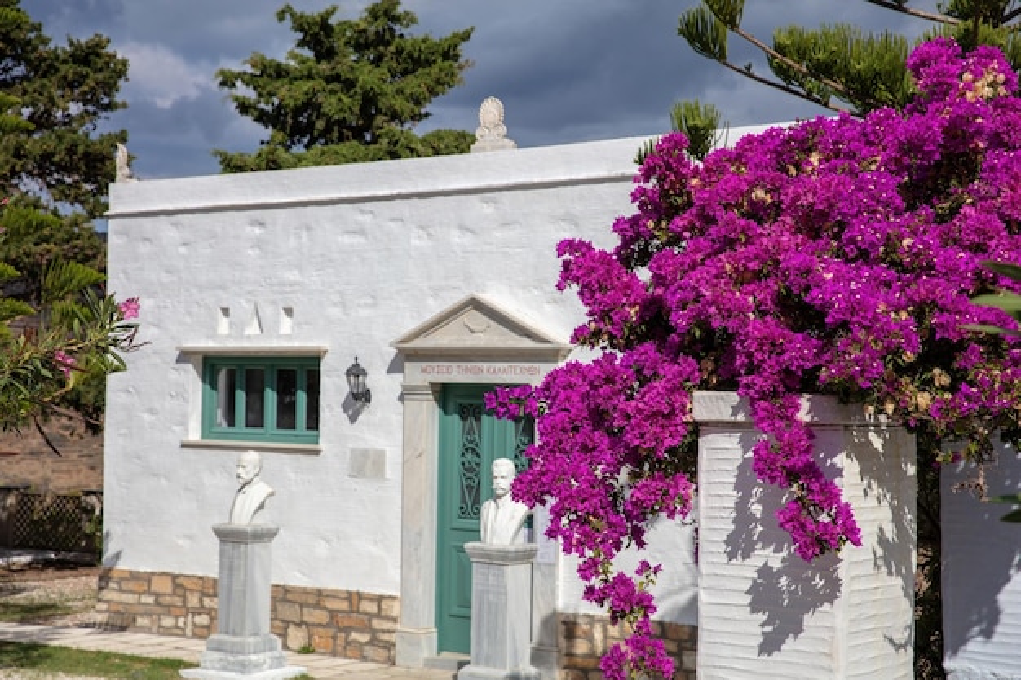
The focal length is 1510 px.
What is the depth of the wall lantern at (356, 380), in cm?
1205.5
